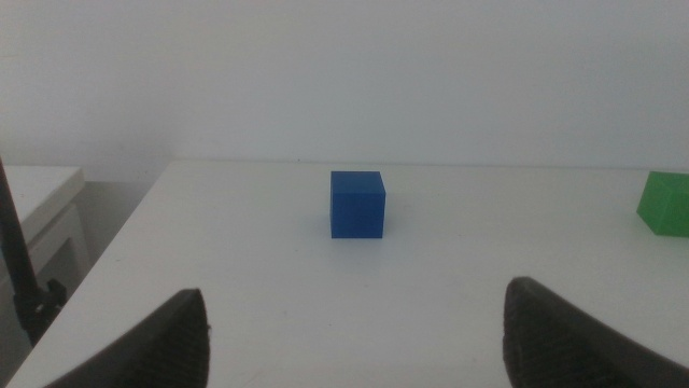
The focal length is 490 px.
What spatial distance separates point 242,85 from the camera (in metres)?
0.604

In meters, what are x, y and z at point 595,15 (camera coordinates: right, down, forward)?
(0.294, -0.208, 0.572)

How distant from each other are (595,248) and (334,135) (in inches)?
12.93

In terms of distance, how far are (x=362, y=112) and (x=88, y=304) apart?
376mm

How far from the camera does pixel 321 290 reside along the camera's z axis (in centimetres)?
41.6

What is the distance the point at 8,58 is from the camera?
58.7cm

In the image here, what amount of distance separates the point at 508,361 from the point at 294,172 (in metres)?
0.528

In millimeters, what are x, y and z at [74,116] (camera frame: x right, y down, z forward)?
(-341, -98, 621)

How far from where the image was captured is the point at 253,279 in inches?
16.84

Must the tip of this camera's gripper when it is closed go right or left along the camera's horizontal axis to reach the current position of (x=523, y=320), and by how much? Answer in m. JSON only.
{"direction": "right", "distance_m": 0.035}

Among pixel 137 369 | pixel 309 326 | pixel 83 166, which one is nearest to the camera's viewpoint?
pixel 137 369

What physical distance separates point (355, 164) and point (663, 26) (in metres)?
0.403

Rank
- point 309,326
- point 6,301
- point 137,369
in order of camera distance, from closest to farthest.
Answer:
1. point 137,369
2. point 309,326
3. point 6,301

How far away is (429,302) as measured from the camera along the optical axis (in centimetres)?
40.4

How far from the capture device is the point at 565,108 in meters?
0.622

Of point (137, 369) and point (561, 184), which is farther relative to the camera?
point (561, 184)

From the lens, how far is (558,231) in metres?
0.512

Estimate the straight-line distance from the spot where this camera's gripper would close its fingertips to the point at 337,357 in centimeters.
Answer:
24.4

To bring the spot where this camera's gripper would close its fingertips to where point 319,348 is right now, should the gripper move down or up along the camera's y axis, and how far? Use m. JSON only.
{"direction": "down", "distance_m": 0.081}

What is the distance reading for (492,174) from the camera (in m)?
0.638

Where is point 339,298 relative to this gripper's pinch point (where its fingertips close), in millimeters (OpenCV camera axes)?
(-8, 56, 288)

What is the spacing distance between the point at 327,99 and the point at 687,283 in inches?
16.58

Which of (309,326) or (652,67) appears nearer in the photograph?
(309,326)

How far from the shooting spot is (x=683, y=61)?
59.7 cm

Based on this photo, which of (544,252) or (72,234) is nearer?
(544,252)

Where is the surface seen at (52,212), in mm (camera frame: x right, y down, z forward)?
(-328, 21, 552)

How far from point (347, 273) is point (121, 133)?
37.8 cm
